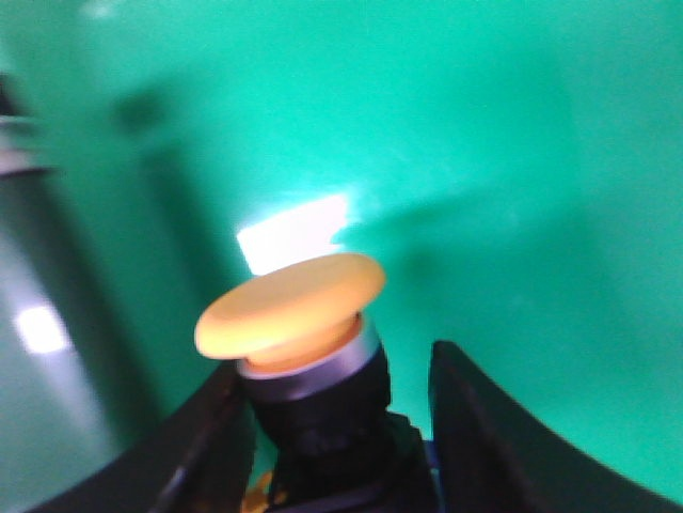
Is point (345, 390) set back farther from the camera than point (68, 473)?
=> No.
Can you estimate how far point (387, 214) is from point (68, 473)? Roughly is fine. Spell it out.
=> Twelve centimetres.
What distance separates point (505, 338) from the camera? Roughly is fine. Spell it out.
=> Eighteen centimetres.
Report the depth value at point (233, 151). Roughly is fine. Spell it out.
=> Eighteen centimetres.
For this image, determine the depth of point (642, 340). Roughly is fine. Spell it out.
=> Seventeen centimetres.
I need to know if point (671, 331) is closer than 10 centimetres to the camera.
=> No.
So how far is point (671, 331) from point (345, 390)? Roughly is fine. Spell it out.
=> Thirteen centimetres.
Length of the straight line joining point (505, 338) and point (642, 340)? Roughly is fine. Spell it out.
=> Four centimetres.
